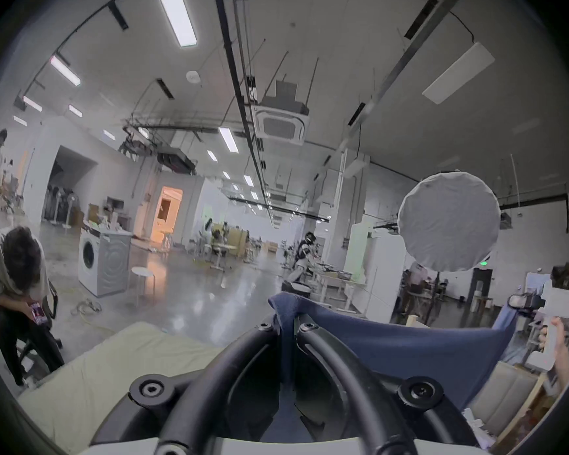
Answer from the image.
pixel 243,193 minus pixel 192,181 depth	1.11 meters.
Distance (pixel 294,226, pixel 441,216)	6.61 meters.
pixel 294,226 depth from viewpoint	7.57 meters.
